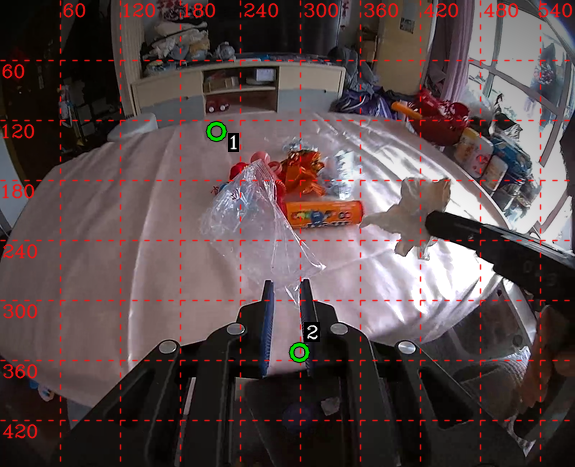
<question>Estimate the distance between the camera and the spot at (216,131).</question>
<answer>The spot at (216,131) is at a depth of 40.5 cm.</answer>
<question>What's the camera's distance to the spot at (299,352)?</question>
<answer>The z-distance from the camera to the spot at (299,352) is 15.1 cm.</answer>
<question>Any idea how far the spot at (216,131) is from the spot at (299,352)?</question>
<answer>Straight-line distance, the spot at (216,131) to the spot at (299,352): 42.1 cm.</answer>
